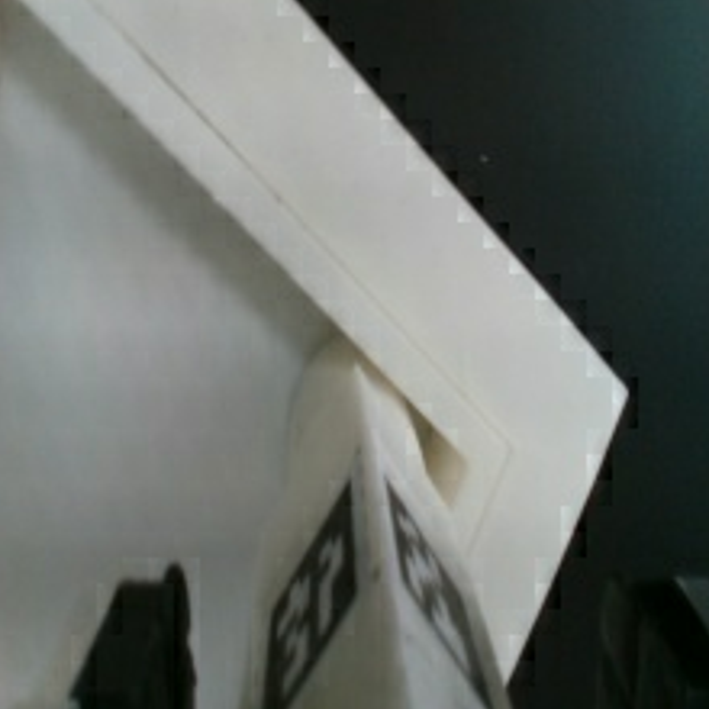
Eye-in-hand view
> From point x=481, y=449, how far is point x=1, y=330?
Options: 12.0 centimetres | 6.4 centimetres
12.0 centimetres
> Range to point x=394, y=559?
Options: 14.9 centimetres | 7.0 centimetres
7.0 centimetres
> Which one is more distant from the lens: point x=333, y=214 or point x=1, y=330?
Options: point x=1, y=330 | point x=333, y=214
point x=1, y=330
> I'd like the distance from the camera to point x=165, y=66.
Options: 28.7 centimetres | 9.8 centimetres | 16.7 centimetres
9.8 centimetres
